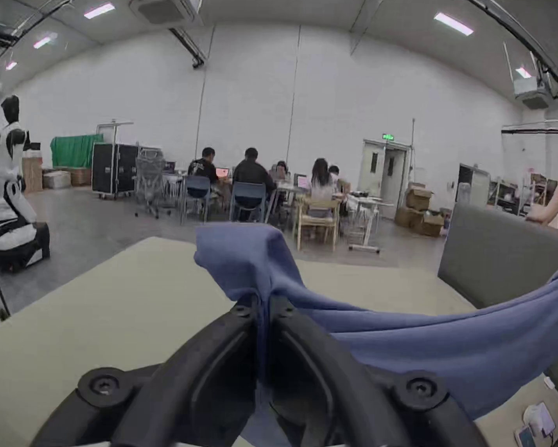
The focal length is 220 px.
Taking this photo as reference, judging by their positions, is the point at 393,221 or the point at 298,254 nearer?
the point at 298,254

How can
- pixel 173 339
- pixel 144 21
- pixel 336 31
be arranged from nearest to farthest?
pixel 173 339 < pixel 144 21 < pixel 336 31

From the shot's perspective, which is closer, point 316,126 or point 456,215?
point 456,215

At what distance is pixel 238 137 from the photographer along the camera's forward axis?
564.5 centimetres

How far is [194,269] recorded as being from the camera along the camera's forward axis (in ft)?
3.542

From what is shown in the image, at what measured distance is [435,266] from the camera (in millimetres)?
2812

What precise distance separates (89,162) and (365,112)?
8923 millimetres

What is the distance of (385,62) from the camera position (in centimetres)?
500.0

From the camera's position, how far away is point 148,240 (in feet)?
4.318

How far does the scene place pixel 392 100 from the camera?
5.307 metres

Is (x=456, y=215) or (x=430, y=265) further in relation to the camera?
(x=430, y=265)

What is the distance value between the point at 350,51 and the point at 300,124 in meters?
2.835

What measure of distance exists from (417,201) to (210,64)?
703.7cm

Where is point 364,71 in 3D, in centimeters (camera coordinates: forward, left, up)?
(511.5, -256.1, 428.8)

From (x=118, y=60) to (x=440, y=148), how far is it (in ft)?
36.639

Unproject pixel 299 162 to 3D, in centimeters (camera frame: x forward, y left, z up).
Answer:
(579.8, -55.9, 163.4)

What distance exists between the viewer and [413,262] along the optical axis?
9.689 ft

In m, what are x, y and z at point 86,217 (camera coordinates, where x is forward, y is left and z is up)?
(2.778, 3.186, 0.026)

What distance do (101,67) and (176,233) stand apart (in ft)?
25.333

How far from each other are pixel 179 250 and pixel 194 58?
6.489 m

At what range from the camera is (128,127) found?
550.0 cm

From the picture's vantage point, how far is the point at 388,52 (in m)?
4.909

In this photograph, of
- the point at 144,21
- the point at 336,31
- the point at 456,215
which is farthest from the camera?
the point at 336,31
